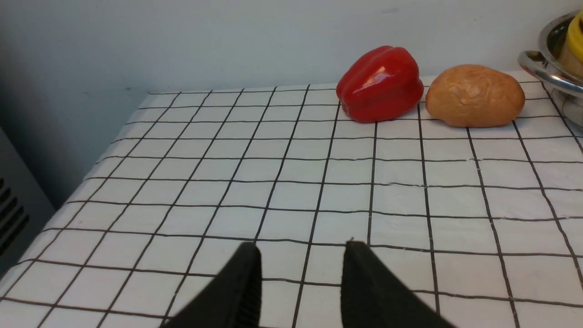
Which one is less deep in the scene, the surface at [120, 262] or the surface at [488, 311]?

surface at [488, 311]

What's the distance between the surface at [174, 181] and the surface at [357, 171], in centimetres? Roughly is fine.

19

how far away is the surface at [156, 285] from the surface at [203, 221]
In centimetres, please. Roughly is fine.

7

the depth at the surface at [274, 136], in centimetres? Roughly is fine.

47

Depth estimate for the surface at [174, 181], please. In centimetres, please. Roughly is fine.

42

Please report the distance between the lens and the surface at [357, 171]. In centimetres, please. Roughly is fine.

40

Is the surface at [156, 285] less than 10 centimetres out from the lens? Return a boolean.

False

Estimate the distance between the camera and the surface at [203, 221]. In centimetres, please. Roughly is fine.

37

